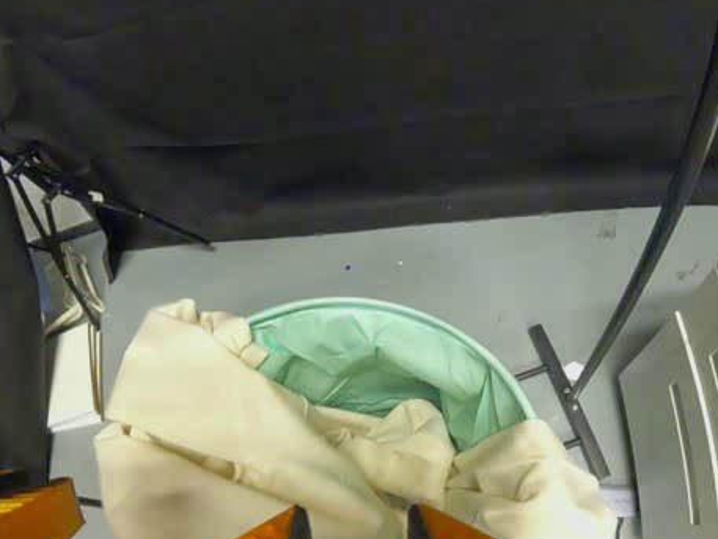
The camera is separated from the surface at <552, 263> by 101 cm.
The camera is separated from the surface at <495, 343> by 94 cm.
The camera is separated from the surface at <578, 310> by 94 cm.
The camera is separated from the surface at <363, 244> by 109 cm.
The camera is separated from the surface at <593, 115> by 83 cm.
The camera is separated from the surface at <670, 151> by 90 cm.
